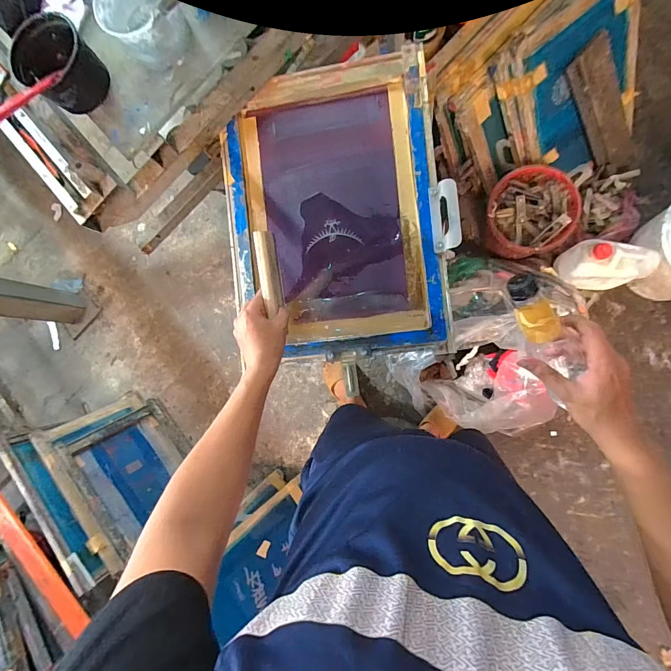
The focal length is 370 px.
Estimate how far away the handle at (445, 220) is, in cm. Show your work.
Edge pixels: (442, 180), (449, 251)
Physical size ≈ 12.5 cm
Apparent size = √((449 − 442)² + (251 − 180)²) = 71 px
Distance from the camera = focal length × physical size / apparent size = 370 × 12.5 / 71 = 65.1 cm
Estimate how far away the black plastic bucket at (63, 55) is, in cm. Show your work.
Edge pixels: (24, 21), (92, 111)
Physical size ≈ 19.0 cm
Apparent size = √((92 − 24)² + (111 − 21)²) = 113 px
Distance from the camera = focal length × physical size / apparent size = 370 × 19.0 / 113 = 62.2 cm
